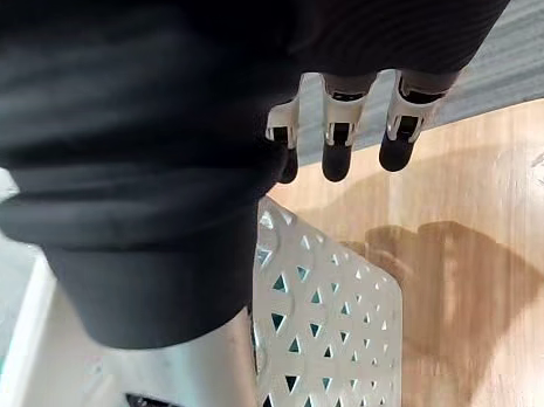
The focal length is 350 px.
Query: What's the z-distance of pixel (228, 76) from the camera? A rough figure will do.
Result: 5 cm
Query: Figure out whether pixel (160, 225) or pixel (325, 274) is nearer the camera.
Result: pixel (160, 225)
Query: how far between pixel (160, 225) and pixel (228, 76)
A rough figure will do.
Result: 2 cm
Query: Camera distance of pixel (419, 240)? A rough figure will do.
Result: 20 cm
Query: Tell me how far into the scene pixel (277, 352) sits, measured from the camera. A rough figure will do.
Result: 11 cm
